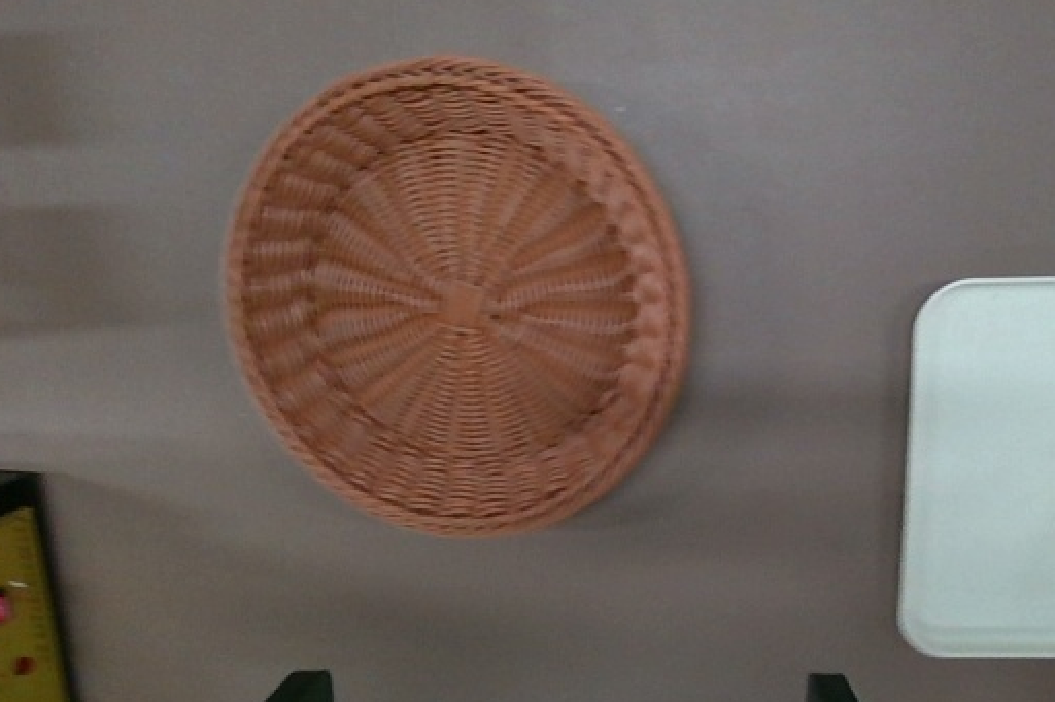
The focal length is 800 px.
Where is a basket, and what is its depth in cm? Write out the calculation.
Pixel: (458, 289)
Endpoints: (457, 58), (457, 534)
Apparent size = 534 - 58 = 476 px
True size ≈ 29.1 cm
Distance = focal length * true size / apparent size = 800 * 29.1 / 476 = 48.9 cm
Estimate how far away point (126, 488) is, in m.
0.602
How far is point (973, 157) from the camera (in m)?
0.491
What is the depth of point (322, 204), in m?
0.515
